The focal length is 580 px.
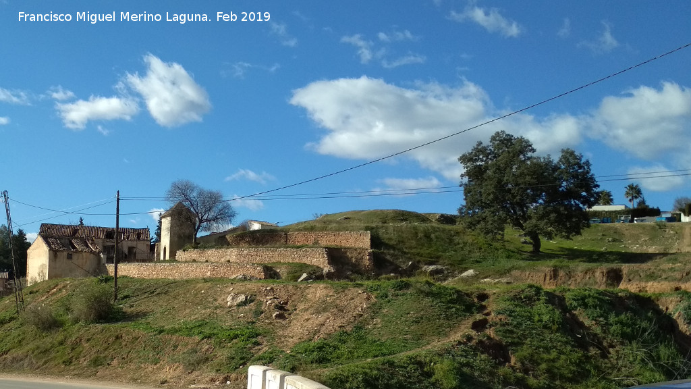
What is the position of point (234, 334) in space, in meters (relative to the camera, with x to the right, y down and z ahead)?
(-4.22, 5.32, 22.19)

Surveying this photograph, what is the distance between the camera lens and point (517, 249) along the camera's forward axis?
41000 mm

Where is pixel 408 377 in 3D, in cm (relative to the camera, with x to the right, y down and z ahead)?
(178, 517, 1650)

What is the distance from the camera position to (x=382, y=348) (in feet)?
63.3

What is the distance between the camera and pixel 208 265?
1368 inches

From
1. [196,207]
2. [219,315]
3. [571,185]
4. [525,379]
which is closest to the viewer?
[525,379]

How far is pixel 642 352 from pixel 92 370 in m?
21.3

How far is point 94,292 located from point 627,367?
2369 cm

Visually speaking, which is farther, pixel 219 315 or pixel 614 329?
pixel 219 315

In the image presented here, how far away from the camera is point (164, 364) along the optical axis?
2216 centimetres

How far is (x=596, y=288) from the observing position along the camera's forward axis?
91.4ft

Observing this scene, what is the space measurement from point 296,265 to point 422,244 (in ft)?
34.4

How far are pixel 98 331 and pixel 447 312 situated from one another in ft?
52.7

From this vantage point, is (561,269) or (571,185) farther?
(571,185)

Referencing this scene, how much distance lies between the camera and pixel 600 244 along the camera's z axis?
174 feet

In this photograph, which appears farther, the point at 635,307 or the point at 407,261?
the point at 407,261

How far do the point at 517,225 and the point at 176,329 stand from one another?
80.6 ft

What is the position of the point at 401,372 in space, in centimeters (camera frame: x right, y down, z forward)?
(158, 506, 1662)

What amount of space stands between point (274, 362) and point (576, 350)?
10.2 m

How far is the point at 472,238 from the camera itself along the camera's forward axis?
1636 inches

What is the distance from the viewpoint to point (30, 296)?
127 ft

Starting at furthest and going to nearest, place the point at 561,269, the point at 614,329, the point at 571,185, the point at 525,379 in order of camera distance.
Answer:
the point at 571,185 > the point at 561,269 > the point at 614,329 > the point at 525,379

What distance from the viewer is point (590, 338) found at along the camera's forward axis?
68.7ft
